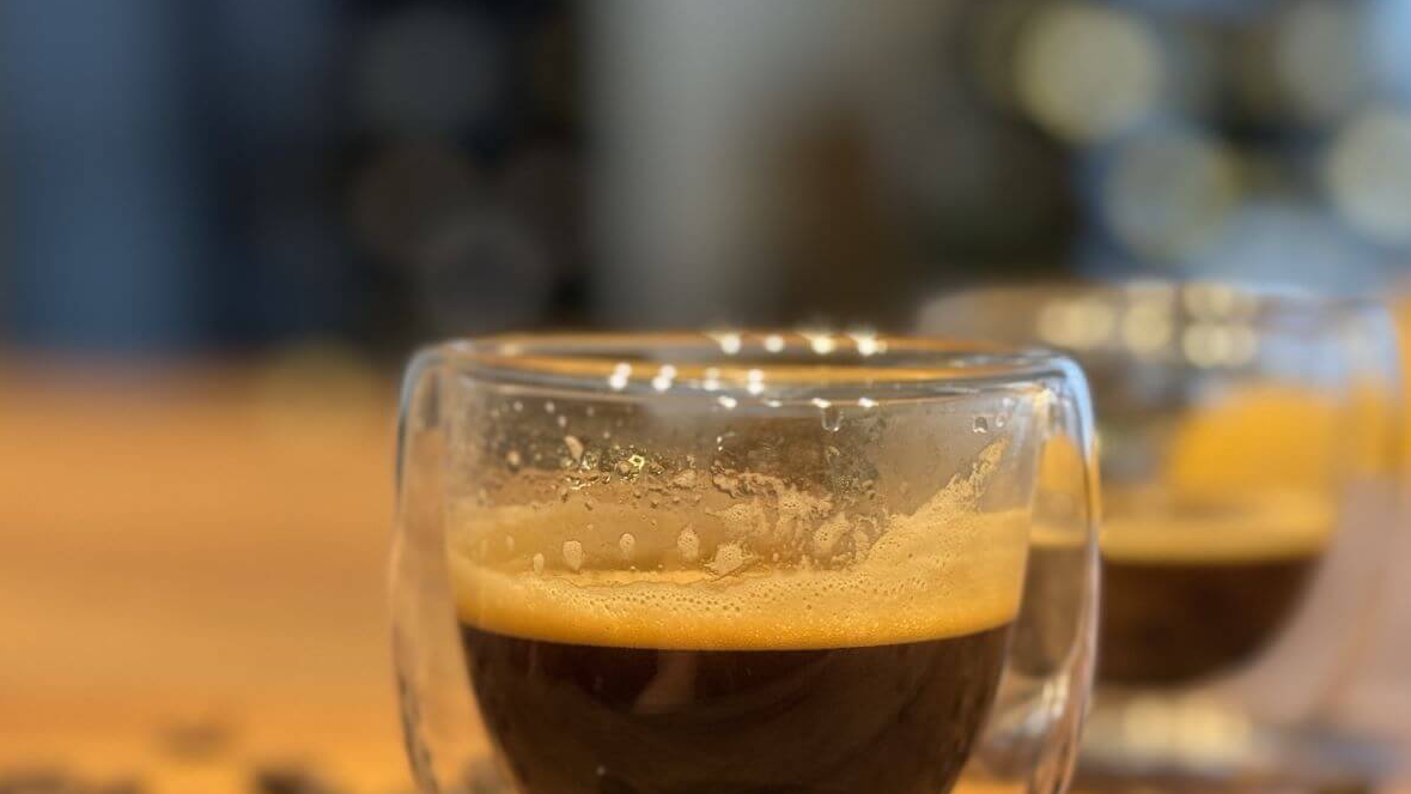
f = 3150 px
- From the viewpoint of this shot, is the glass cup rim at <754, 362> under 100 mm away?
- no
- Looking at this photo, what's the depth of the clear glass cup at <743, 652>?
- approximately 277 mm
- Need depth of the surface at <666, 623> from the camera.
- approximately 277 mm
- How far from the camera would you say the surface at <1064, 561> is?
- approximately 303 mm
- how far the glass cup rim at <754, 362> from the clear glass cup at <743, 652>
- approximately 52 mm
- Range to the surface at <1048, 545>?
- approximately 300 mm
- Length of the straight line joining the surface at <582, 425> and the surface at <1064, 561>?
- approximately 51 mm
